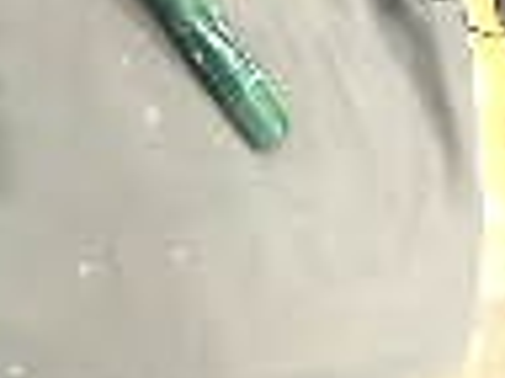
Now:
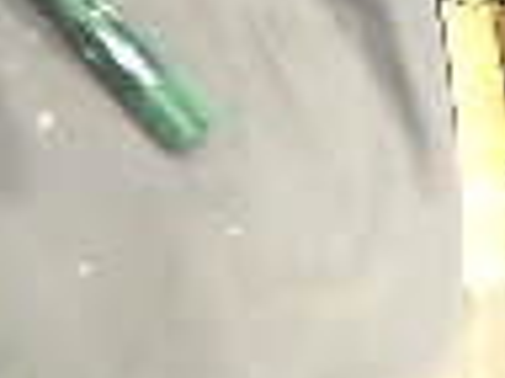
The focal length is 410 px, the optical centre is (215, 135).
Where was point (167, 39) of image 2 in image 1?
[254, 50]
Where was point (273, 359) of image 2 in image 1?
[326, 345]
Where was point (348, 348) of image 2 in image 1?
[386, 340]
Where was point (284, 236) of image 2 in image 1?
[341, 233]
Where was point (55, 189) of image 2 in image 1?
[158, 177]
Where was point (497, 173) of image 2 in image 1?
out of view
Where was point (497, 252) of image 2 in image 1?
out of view
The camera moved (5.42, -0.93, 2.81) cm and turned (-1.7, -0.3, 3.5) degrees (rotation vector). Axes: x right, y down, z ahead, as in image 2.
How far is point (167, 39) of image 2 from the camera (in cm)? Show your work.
Match in image 1: (254, 50)
Lens distortion: small
Without the rotation = (254, 50) rotated by (1.7, 0.3, -3.5) degrees = (251, 35)
Disparity in x = 251 − 167 = 84 px
Pixels from centre = 251 − 215 = 36 px
Depth = (focal length × move right − pixels from centre × move ahead) / disparity = (410 × 5.42 − 36 × 2.81) / 84 = (2222.2 − 101.16) / 84 = 2121.04 / 84 = 25.3 cm
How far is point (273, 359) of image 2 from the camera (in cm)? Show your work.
Match in image 1: (326, 345)
Lens distortion: too large to triangulate
Depth ≈ 25.6 cm
